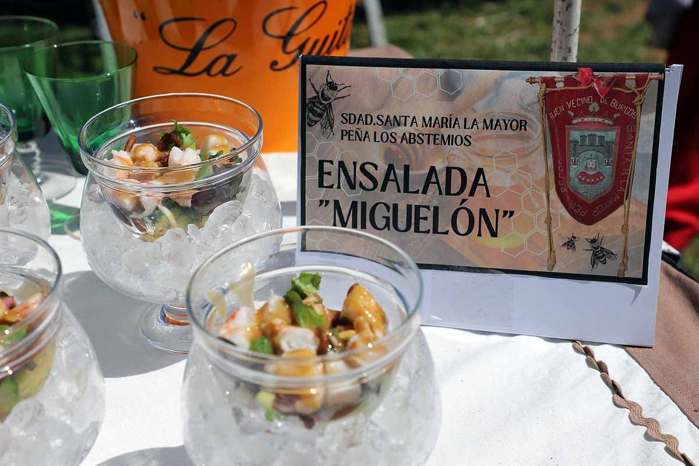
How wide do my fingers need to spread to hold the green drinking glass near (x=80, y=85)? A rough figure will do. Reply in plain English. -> The estimated width of the green drinking glass near (x=80, y=85) is 7 cm.
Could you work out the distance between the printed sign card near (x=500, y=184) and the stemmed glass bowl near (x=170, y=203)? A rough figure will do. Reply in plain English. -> The estimated distance from the stemmed glass bowl near (x=170, y=203) to the printed sign card near (x=500, y=184) is 19 cm.
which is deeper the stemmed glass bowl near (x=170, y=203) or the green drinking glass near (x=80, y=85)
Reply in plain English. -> Between the stemmed glass bowl near (x=170, y=203) and the green drinking glass near (x=80, y=85), the more distant from the lens is the green drinking glass.
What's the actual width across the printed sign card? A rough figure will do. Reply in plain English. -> The printed sign card measures 22 cm across.
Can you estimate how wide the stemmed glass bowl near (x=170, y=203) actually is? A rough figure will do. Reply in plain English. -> The estimated width of the stemmed glass bowl near (x=170, y=203) is 11 cm.
